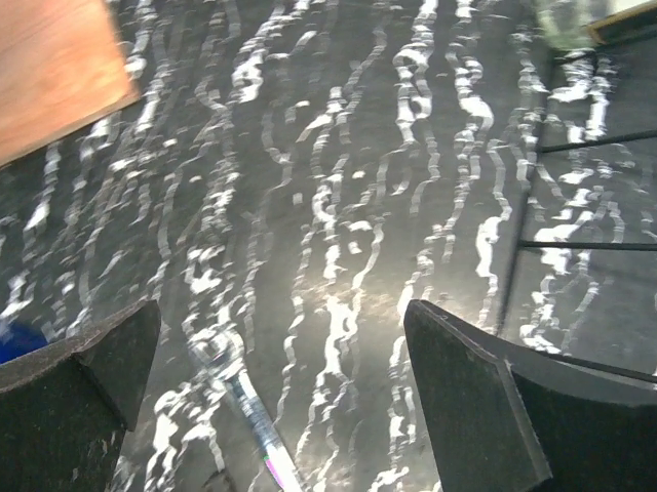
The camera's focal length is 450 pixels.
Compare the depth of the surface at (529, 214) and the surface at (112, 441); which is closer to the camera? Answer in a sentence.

From the camera's viewpoint, the closer of the surface at (529, 214) and the surface at (112, 441) is the surface at (112, 441).

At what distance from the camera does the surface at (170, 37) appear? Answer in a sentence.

In this image, the depth of the surface at (170, 37) is roughly 18.0 in.

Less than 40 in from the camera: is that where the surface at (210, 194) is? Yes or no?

yes

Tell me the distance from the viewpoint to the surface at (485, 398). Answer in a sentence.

The surface at (485, 398) has a depth from the camera of 3.7 in.

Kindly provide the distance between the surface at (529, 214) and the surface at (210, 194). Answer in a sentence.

The surface at (210, 194) lies at a distance from the surface at (529, 214) of about 11.2 in.

